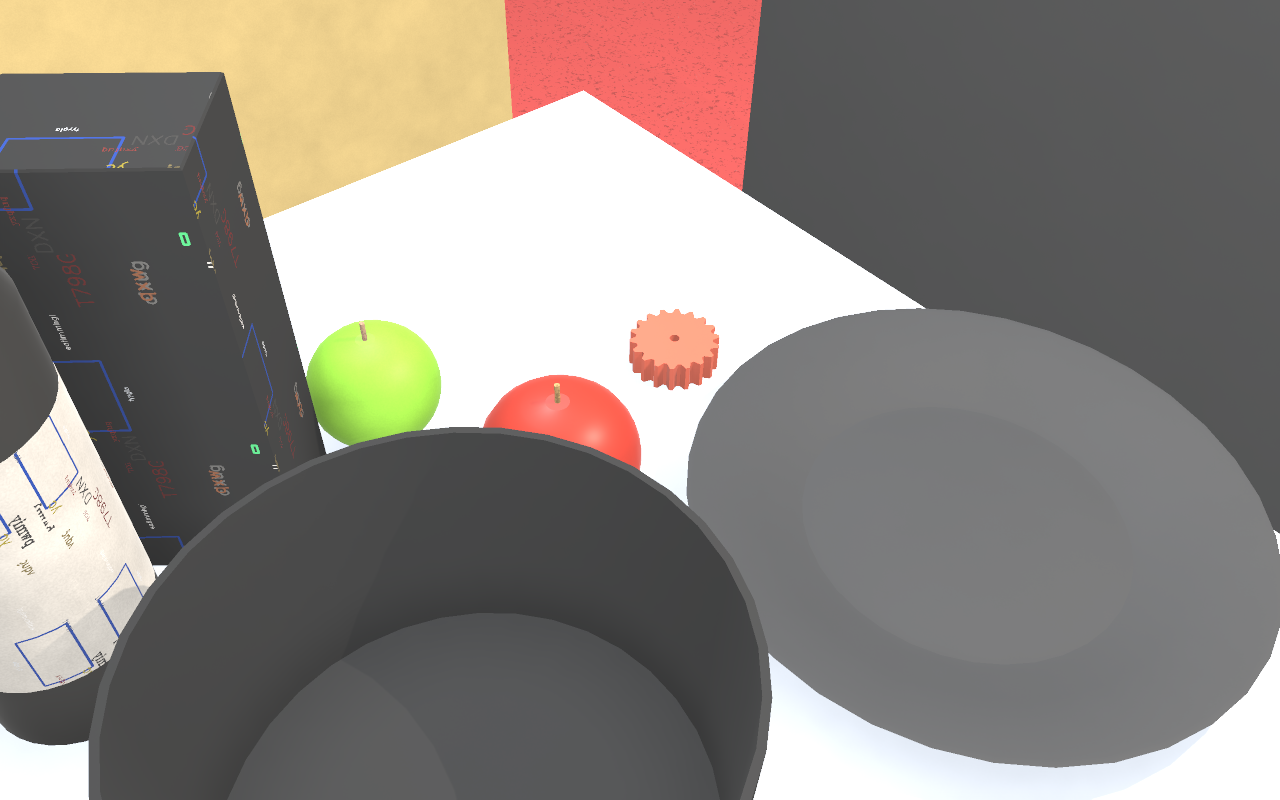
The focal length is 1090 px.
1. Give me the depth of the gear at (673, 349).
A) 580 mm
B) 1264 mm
A
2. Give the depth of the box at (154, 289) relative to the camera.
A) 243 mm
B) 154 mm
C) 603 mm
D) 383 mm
D
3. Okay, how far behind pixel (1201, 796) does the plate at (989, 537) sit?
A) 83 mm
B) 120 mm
A
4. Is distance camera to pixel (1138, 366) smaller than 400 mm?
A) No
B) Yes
A
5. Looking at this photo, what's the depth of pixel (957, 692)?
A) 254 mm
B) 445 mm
B
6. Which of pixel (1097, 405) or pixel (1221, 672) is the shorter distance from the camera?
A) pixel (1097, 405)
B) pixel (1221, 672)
B
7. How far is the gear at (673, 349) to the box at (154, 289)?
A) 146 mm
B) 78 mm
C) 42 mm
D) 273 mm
D
